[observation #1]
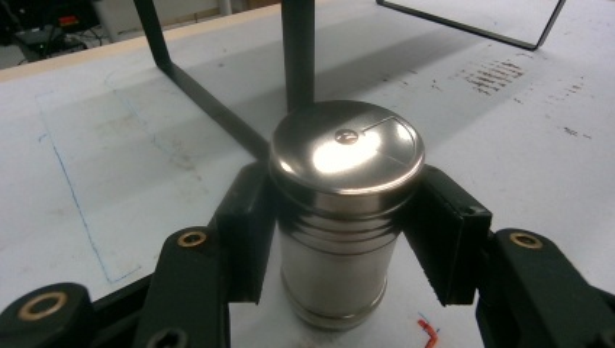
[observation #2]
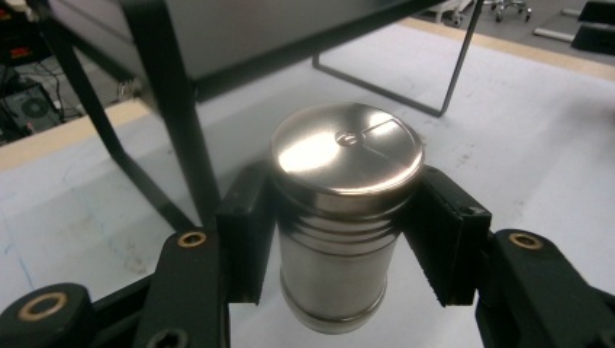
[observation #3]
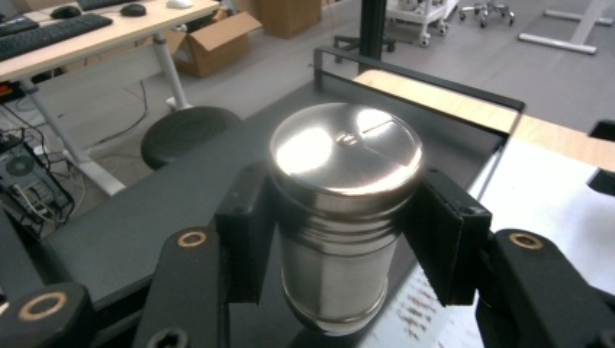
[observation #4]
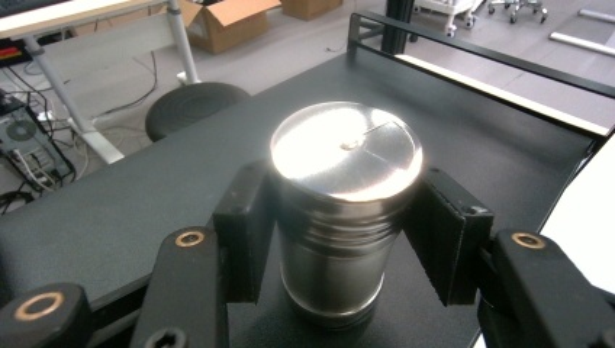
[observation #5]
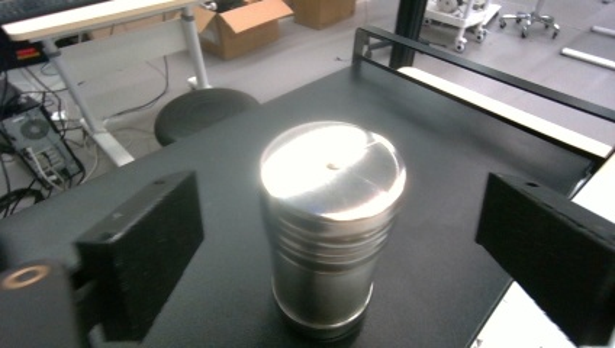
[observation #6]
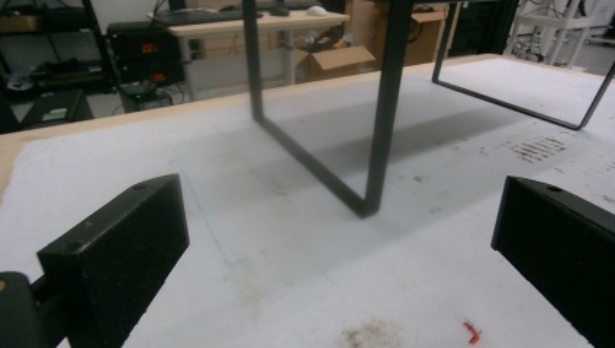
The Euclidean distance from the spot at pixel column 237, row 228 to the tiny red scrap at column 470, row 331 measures 150 mm.
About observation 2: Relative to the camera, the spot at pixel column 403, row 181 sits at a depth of 63 mm.
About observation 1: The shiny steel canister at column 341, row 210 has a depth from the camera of 63 mm.
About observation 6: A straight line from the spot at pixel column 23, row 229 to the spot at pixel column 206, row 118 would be 204 mm long.
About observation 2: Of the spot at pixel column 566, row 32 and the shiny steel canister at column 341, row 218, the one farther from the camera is the spot at pixel column 566, row 32.
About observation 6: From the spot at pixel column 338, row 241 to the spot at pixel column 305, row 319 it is 60 mm.
